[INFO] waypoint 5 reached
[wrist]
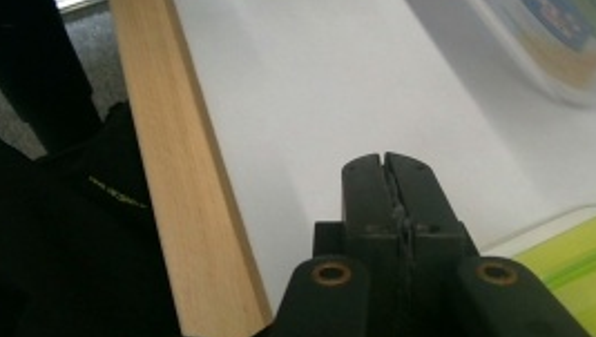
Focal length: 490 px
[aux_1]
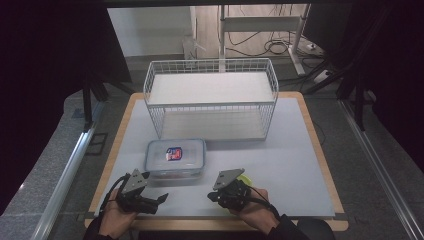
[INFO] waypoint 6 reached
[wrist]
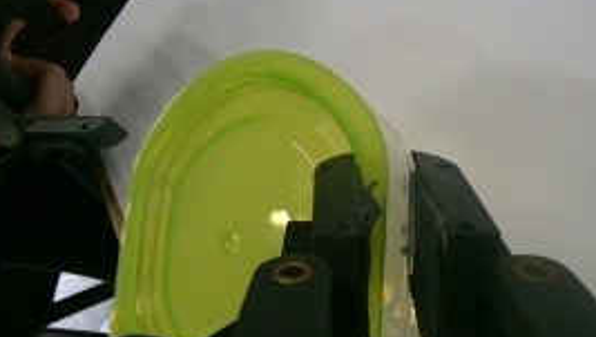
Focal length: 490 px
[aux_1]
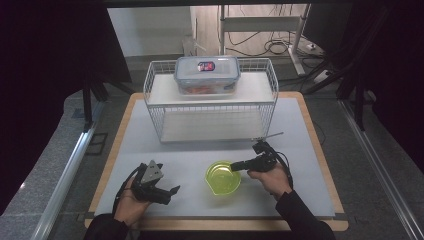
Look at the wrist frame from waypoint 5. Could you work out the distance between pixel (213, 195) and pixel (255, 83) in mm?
The Euclidean distance from pixel (213, 195) to pixel (255, 83) measures 48 mm.

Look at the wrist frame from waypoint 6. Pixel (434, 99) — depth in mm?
The camera sees pixel (434, 99) at a depth of 180 mm.

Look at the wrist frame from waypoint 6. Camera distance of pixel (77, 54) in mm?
The camera sees pixel (77, 54) at a depth of 1160 mm.

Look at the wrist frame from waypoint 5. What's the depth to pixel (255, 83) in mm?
By my estimate, pixel (255, 83) is 195 mm from the camera.

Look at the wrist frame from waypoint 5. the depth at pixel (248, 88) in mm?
Pixel (248, 88) lies at roughly 195 mm from the camera.

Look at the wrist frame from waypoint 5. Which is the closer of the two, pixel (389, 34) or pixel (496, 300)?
Between pixel (389, 34) and pixel (496, 300), the one that comes first in depth is pixel (496, 300).

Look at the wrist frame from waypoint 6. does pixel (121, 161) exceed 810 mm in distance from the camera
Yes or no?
No

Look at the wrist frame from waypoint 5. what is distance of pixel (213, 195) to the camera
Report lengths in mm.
The camera sees pixel (213, 195) at a depth of 182 mm.

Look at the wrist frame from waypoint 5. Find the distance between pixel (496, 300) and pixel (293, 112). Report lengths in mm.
Going straight from pixel (496, 300) to pixel (293, 112) covers 134 mm.

